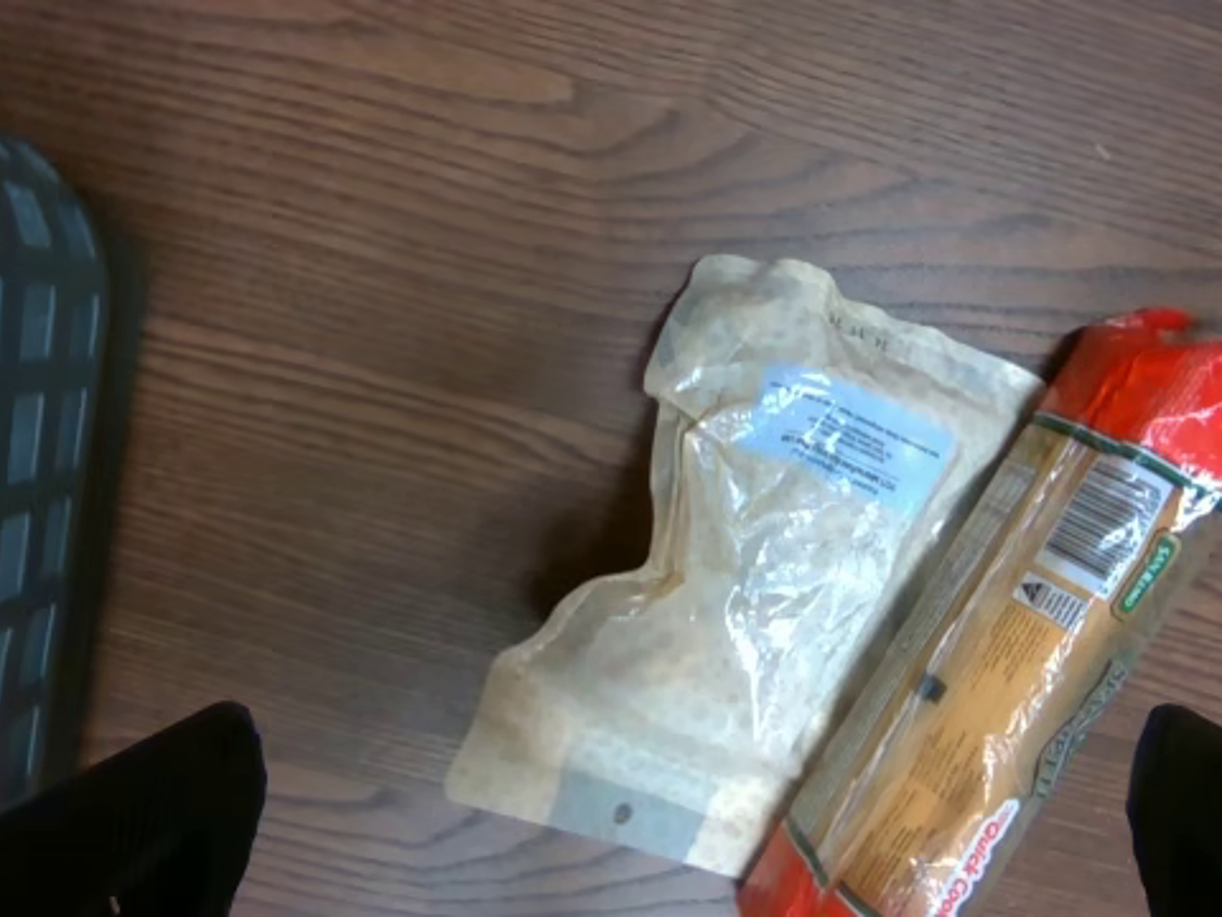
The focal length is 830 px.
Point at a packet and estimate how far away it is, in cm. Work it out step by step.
Position in the image: (836, 416)
Edge pixels: (609, 838), (877, 309)
Size in the image = sqrt((877 - 609)^2 + (838 - 309)^2) = 593 px
Real size ≈ 22.3 cm
Depth = focal length * real size / size in the image = 830 * 22.3 / 593 = 31.2 cm
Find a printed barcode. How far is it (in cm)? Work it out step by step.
Position in the image: (1095, 543)
Edge pixels: (1074, 579), (1140, 466)
Size in the image = sqrt((1140 - 1074)^2 + (579 - 466)^2) = 131 px
Real size ≈ 4.2 cm
Depth = focal length * real size / size in the image = 830 * 4.2 / 131 = 26.6 cm
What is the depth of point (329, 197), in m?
0.31
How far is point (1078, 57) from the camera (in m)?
0.31
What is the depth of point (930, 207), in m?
0.31
